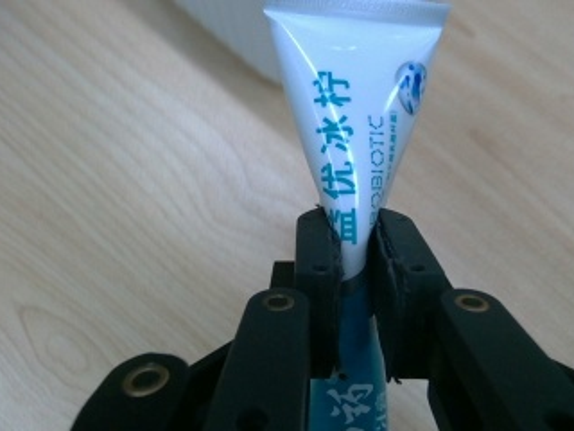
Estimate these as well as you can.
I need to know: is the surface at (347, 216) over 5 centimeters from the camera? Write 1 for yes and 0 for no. 1
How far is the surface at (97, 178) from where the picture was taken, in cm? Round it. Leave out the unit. 22
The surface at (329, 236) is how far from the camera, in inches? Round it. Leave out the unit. 3
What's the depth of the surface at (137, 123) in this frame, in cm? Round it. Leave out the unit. 22
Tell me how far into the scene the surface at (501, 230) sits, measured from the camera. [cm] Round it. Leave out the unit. 20
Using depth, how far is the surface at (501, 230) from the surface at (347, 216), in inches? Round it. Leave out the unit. 6
